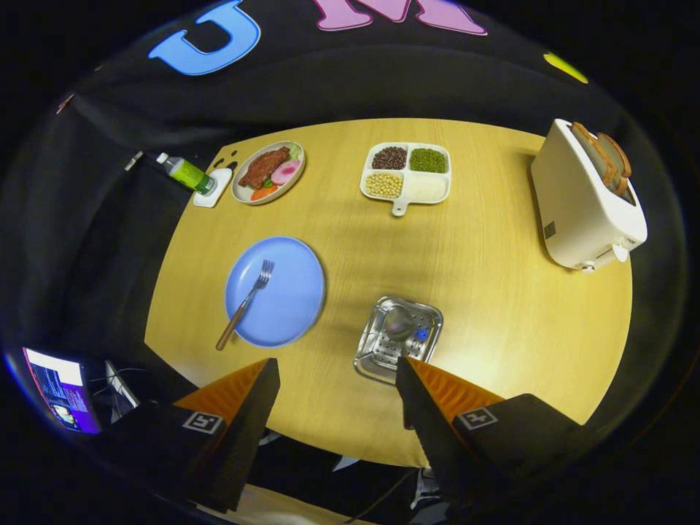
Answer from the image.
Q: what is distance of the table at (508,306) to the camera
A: ~28.0 centimetres.
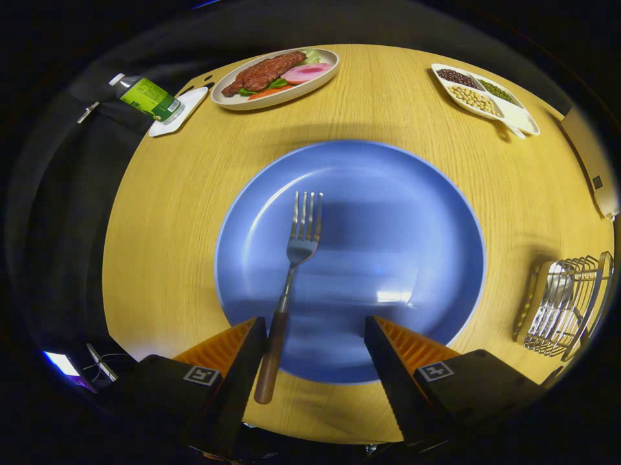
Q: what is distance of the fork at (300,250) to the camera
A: ~16.1 centimetres.
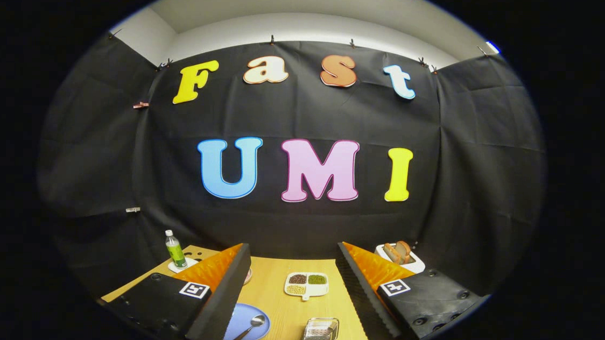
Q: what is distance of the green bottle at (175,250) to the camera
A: ~49.2 centimetres.
